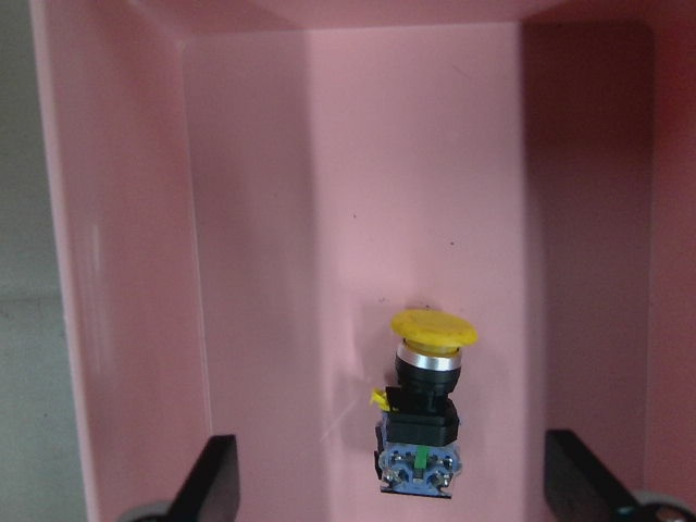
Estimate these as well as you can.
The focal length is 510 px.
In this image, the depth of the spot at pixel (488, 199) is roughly 238 mm.
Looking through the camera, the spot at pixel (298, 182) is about 235 mm away.
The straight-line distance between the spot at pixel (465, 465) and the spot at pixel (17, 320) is 231 mm.
